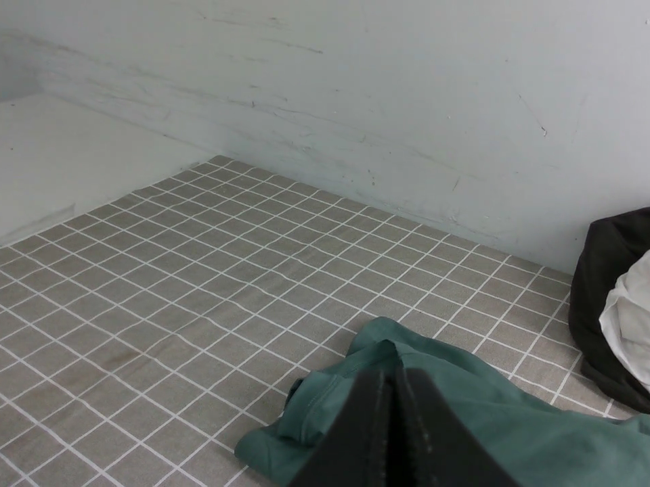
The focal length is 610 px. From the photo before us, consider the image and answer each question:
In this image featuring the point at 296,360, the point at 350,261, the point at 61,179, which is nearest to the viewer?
the point at 296,360

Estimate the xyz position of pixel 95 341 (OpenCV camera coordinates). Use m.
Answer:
(-0.248, 0.106, 0.689)

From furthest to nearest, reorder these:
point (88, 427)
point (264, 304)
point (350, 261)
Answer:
1. point (350, 261)
2. point (264, 304)
3. point (88, 427)

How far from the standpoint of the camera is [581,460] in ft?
1.489

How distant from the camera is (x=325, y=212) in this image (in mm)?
938

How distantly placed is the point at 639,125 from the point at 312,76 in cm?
47.6

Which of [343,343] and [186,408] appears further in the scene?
[343,343]

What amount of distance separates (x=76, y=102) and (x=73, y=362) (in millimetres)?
915

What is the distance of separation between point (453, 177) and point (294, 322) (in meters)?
0.315

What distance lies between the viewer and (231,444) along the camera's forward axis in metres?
0.557

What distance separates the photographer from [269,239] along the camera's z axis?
0.871 m

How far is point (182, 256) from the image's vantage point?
83.5 centimetres

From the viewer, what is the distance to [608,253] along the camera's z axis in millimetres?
667

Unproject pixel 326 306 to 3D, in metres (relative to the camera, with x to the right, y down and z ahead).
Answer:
(0.001, 0.076, 0.733)

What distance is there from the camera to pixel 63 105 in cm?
137.4

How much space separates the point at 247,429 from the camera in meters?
0.571

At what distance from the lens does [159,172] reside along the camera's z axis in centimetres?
107.2

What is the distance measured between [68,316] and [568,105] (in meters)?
0.624

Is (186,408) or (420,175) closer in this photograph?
(186,408)

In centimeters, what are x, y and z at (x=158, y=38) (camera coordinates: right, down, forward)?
(-29.4, -36.4, 112.7)

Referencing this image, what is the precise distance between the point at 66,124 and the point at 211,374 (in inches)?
32.92

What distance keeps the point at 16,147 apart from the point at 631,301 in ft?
3.506

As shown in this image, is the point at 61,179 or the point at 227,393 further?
the point at 61,179
